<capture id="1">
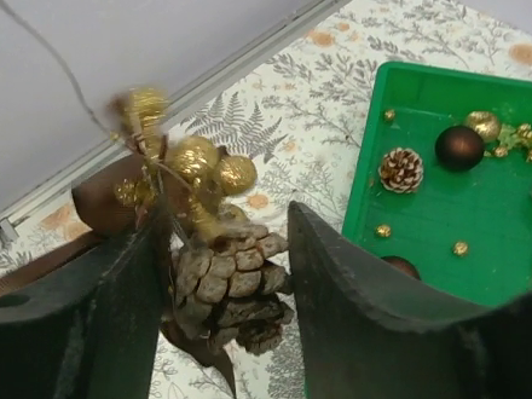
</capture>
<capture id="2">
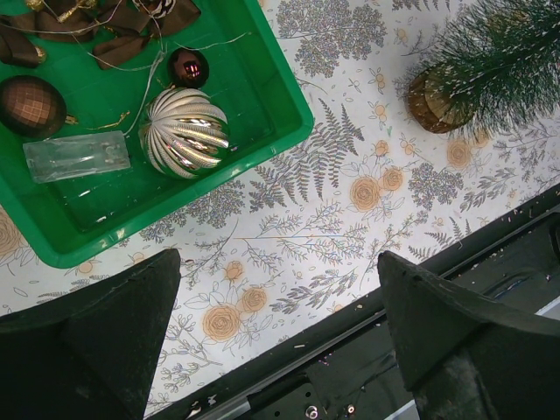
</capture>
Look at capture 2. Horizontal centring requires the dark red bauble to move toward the right.
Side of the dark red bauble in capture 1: right.
